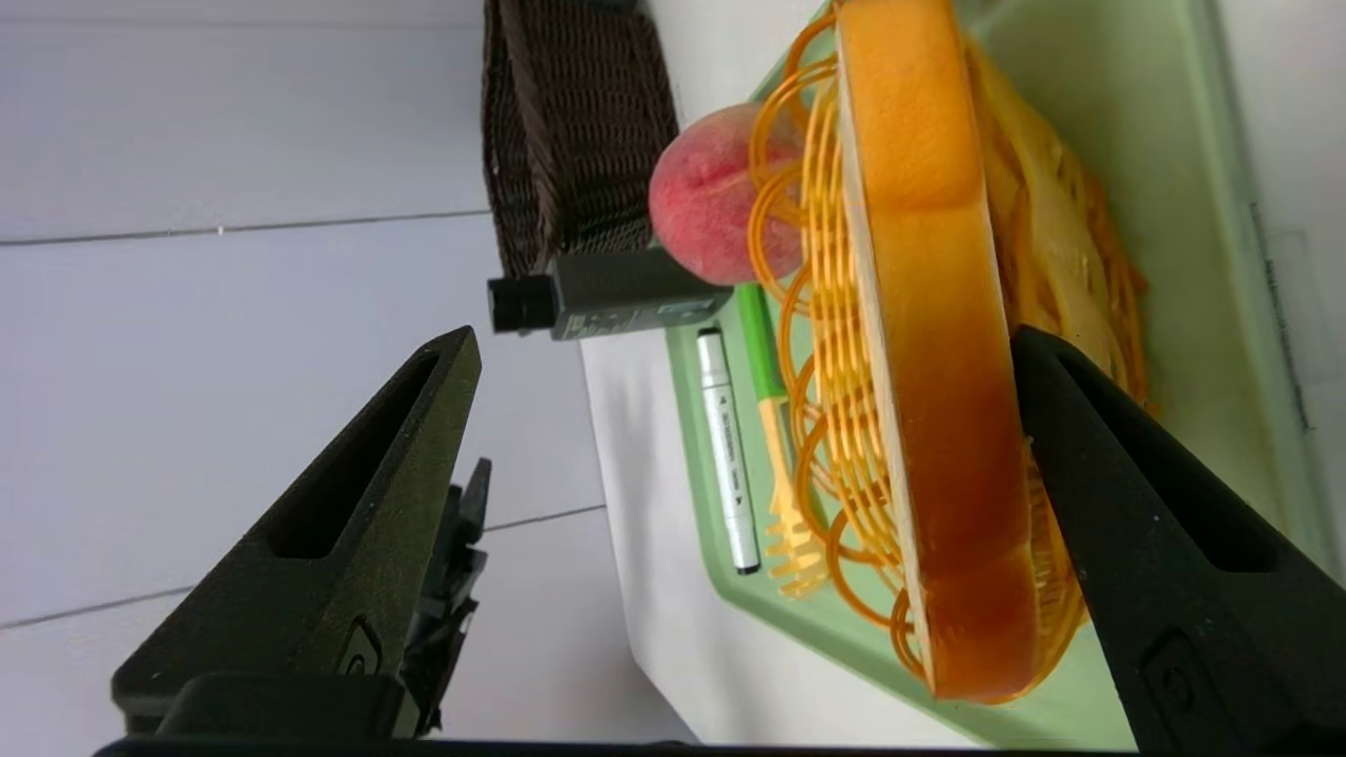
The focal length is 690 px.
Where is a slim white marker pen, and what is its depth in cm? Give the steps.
Position in the image: (717, 392)
Edges: (706, 330), (748, 573)
Size in the image = sqrt((748 - 706)^2 + (573 - 330)^2) = 247 px
True size ≈ 14.9 cm
Depth = focal length * true size / size in the image = 690 * 14.9 / 247 = 41.6 cm
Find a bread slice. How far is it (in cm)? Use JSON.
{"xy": [937, 332], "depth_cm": 10.1}
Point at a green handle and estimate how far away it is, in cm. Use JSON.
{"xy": [759, 334], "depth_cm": 35.1}
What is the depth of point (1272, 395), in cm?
14.1
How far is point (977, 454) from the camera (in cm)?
10.0
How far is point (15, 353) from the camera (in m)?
0.735
